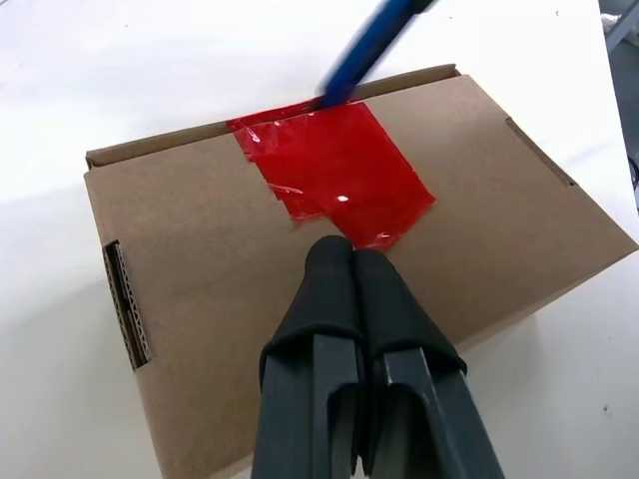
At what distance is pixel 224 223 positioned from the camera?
114mm

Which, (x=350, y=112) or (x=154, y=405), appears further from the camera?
(x=350, y=112)

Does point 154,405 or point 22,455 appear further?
point 22,455

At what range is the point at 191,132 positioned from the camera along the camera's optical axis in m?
0.14

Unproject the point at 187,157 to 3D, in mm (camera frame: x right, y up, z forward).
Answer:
(-43, 28, 128)

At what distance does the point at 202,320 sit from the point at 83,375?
69 mm

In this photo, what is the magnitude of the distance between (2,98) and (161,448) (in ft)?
0.68

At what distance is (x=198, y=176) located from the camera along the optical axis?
12.4 centimetres

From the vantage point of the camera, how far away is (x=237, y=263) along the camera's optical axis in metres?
0.11

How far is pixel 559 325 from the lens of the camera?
0.16 metres

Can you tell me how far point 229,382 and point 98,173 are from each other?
3.13 inches

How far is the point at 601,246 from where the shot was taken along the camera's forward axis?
0.13m

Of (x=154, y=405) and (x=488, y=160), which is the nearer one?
(x=154, y=405)

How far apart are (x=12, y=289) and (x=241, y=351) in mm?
112

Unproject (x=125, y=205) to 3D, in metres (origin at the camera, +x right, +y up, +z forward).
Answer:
(-0.058, 0.011, 0.116)

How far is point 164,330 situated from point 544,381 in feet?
0.46

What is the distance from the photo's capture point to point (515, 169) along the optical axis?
0.468 ft

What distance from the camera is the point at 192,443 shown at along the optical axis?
83 mm

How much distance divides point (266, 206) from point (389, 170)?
4.5 cm

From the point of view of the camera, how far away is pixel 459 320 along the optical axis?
0.11 metres

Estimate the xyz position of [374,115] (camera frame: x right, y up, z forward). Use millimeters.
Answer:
(21, 49, 150)
